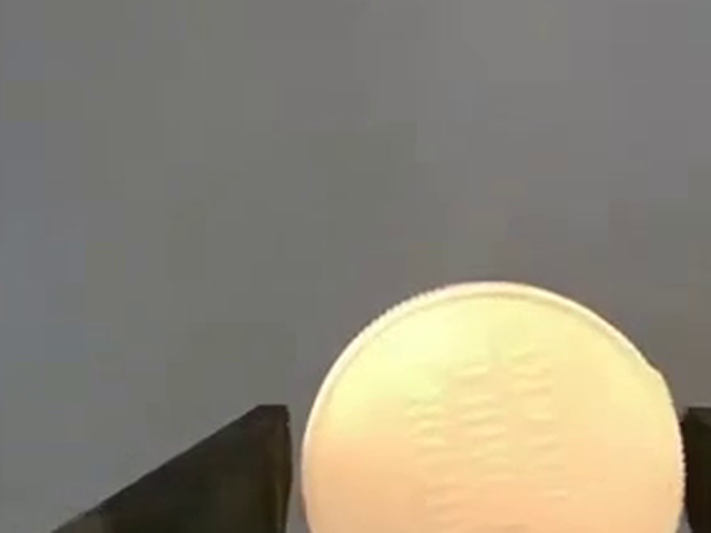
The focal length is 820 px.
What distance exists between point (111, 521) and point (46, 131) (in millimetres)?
110

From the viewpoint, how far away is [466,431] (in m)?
0.116

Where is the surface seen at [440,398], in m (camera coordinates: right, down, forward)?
(0.013, 0.019, 0.118)

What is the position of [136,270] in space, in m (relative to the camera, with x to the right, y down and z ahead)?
(-0.042, 0.001, 0.162)

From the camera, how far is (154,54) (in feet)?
0.529

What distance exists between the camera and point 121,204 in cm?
16.2

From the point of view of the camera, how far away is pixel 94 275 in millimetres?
163

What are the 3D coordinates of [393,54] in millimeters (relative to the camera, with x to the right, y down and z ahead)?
(7, -41, 158)

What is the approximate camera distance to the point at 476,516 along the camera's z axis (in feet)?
0.378

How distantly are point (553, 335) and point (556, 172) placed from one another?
48 mm

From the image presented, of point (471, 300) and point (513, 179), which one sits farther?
point (513, 179)

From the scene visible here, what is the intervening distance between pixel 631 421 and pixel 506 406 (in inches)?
0.73

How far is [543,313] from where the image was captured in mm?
120

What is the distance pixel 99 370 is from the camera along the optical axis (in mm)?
163

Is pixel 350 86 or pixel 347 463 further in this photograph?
pixel 350 86

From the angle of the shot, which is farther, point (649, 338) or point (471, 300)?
point (649, 338)

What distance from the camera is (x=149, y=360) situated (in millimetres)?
162

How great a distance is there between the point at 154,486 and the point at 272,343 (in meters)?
0.082

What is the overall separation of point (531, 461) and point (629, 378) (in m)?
0.019

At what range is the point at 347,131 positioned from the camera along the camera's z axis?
0.159 meters

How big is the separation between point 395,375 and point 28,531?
0.301ft
